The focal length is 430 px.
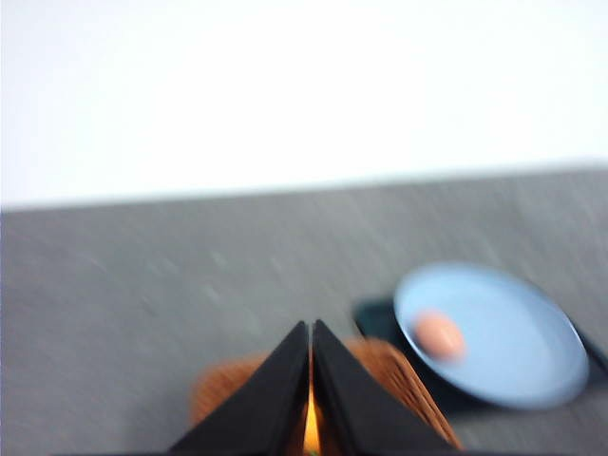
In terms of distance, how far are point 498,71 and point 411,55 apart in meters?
0.20

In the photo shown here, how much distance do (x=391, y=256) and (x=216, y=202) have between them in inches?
12.59

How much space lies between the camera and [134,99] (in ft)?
2.20

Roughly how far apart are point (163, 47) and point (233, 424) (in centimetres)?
68.0

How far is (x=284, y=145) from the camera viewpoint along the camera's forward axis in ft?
2.59

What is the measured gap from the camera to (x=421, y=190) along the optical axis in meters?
0.87

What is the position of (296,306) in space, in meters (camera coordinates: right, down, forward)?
(-0.025, 0.101, 0.551)

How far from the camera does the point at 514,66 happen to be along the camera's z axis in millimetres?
852

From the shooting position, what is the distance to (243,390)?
0.09m

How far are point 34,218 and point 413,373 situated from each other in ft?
2.01

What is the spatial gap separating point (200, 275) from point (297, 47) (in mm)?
398

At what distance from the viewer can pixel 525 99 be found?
2.956 feet

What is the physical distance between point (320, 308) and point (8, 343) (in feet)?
1.14

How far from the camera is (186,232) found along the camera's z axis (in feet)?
2.22

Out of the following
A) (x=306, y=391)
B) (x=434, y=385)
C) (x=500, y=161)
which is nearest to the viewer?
(x=306, y=391)

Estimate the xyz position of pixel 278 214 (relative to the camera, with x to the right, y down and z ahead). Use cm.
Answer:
(-6.5, -2.3, 74.4)

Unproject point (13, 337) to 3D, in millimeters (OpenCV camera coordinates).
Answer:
(-330, 120, 472)

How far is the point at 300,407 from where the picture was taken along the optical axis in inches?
3.82

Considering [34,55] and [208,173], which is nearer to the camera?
[34,55]

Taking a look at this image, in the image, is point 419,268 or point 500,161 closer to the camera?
point 419,268

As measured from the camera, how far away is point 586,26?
857mm

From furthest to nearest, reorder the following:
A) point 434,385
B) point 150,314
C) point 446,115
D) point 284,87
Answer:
point 446,115 > point 284,87 > point 150,314 > point 434,385

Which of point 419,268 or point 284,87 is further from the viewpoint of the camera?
point 284,87
